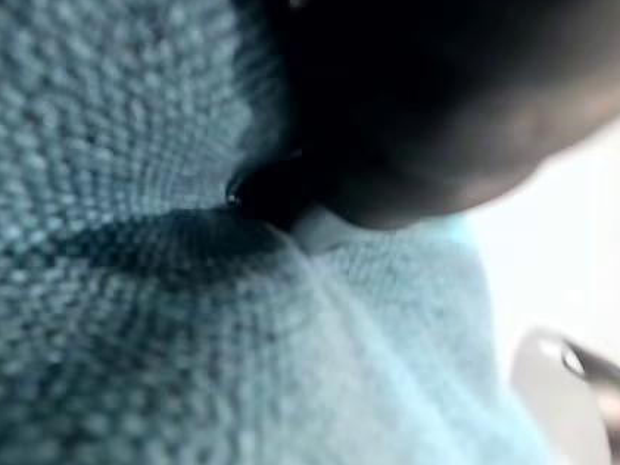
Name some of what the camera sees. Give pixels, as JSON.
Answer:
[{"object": "teal fabric", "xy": [6, 212]}]

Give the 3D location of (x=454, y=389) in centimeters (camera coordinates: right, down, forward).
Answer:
(3.6, 4.0, 12.4)

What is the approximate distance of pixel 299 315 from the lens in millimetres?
78

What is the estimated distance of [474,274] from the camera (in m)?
0.141

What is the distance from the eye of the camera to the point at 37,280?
67mm

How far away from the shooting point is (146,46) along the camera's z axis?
0.217ft

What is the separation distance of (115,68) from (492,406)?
12.8 centimetres

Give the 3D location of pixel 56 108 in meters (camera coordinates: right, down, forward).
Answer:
(-0.037, -0.018, 0.064)

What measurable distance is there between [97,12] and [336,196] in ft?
0.152

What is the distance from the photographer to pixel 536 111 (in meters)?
0.066

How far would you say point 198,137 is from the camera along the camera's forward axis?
7.5cm

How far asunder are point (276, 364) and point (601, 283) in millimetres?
889

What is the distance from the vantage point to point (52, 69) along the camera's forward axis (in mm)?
62

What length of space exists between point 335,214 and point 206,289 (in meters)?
0.028

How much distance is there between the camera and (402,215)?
0.080 m
